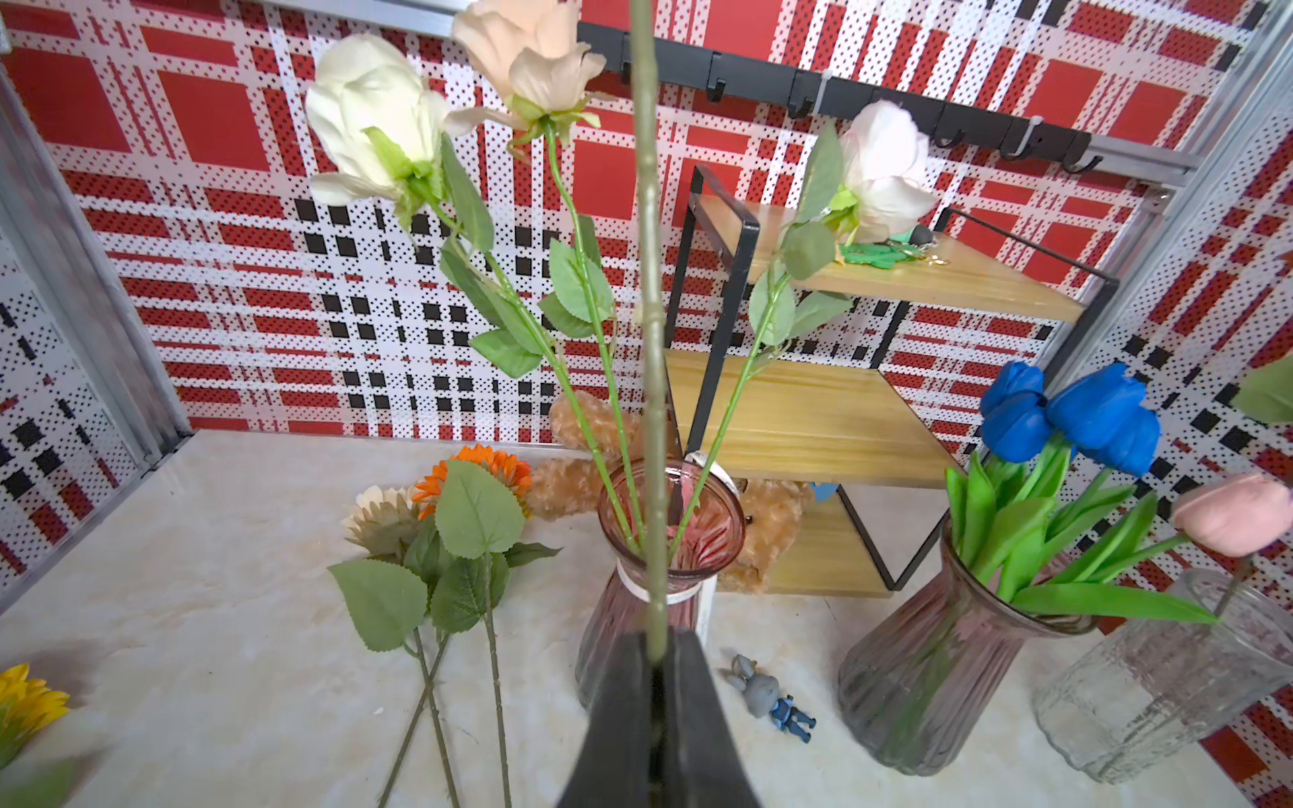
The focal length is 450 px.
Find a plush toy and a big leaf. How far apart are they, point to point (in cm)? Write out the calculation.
Plush toy: at (563, 492), depth ~ 47.2 cm
Big leaf: at (384, 590), depth ~ 41.2 cm
Gap in the image plane ~ 16.8 cm
Depth gap = 47.2 - 41.2 = 6.0 cm
Straight-line distance = sqrt(gap in the image plane**2 + depth gap**2) = sqrt(16.8**2 + 6.0**2) = 17.8 cm
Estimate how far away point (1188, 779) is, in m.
0.427
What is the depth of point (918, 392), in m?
0.712
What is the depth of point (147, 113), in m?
0.413
